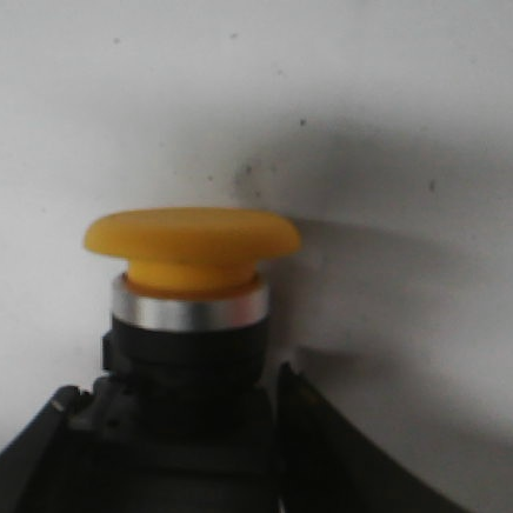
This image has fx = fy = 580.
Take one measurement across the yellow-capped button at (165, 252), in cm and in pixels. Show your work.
Real size: about 3.5 cm
Endpoints: (95, 252), (292, 252)
Size in pixels = 292 - 95 = 197 px
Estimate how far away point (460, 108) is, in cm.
11.9
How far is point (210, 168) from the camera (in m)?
0.129
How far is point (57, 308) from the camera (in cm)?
13.9
